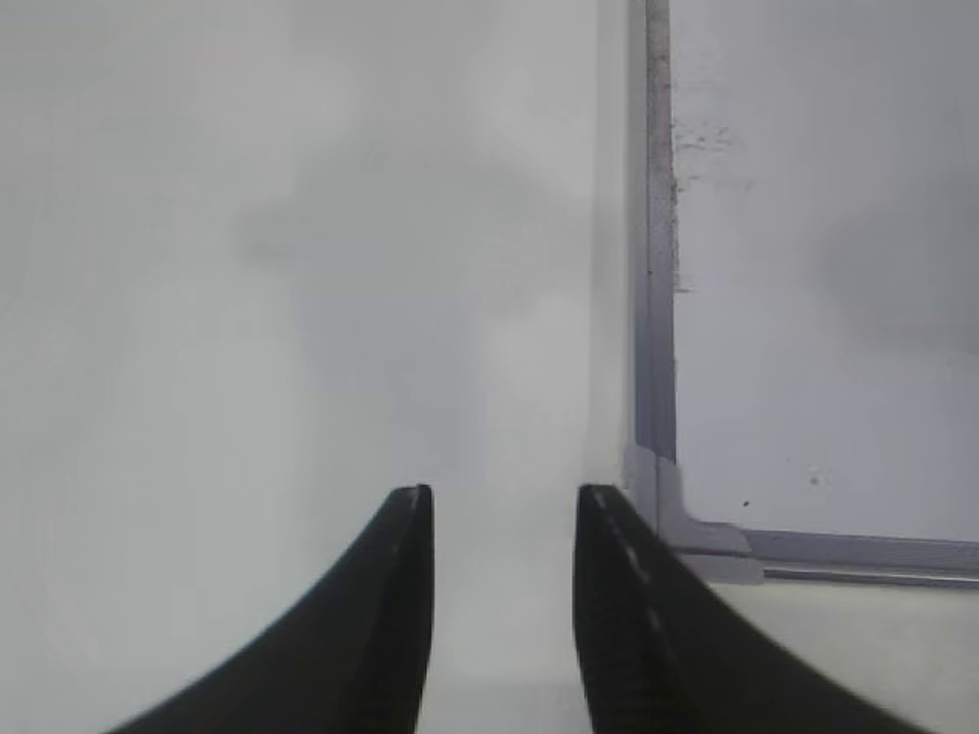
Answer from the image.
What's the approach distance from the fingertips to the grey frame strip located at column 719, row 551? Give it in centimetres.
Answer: Roughly 13.5 centimetres.
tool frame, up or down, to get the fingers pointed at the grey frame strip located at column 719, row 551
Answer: Shift down.
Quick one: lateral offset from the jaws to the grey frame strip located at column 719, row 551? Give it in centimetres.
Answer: I'd say 8.2 centimetres to the right.
